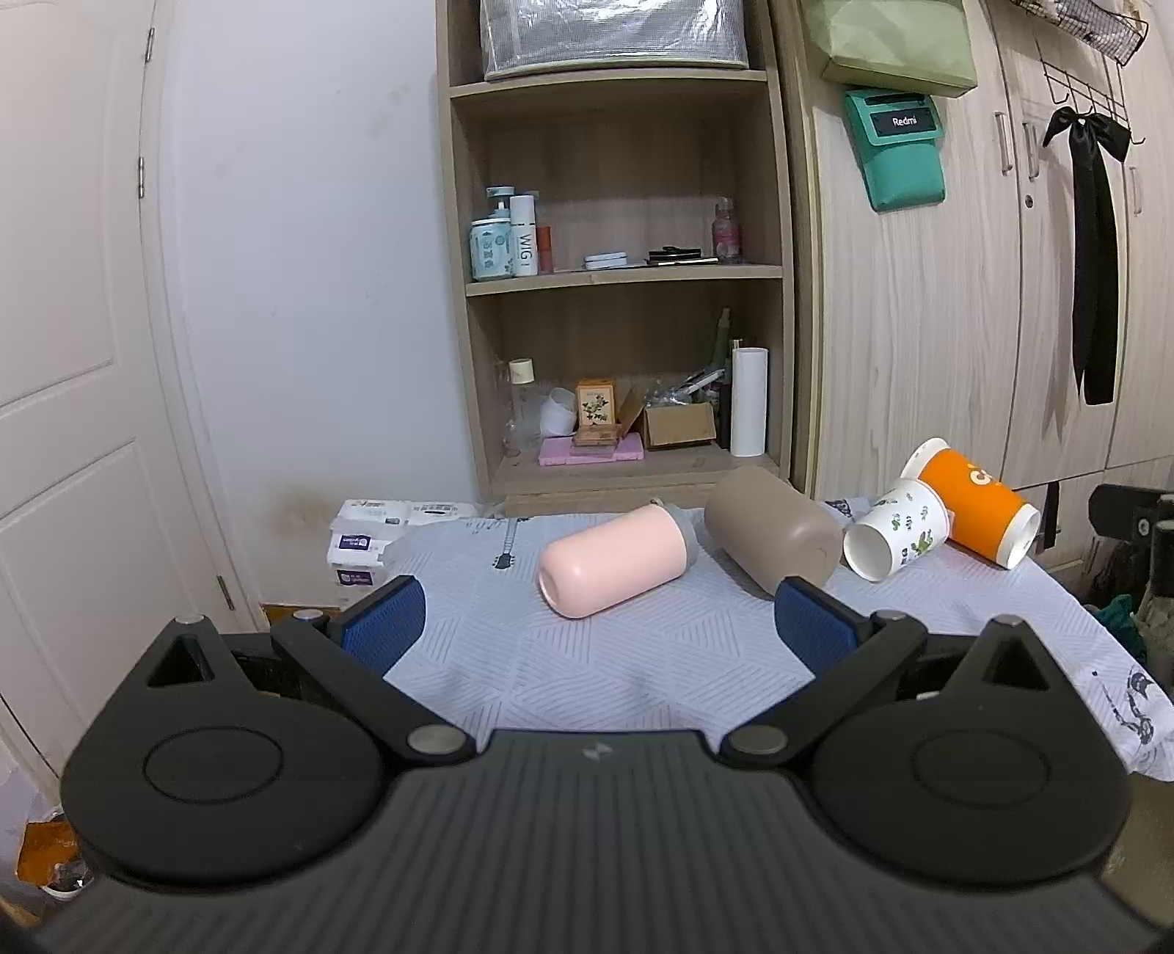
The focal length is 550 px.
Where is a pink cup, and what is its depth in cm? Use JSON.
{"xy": [613, 562], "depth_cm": 39.6}
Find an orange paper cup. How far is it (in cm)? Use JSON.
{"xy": [973, 507], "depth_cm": 41.0}
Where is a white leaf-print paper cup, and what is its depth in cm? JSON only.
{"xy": [896, 529], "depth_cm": 39.3}
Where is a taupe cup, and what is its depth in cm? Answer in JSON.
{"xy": [771, 540], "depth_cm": 39.1}
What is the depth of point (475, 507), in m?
1.12
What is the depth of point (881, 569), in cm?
40.2
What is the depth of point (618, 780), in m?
0.05
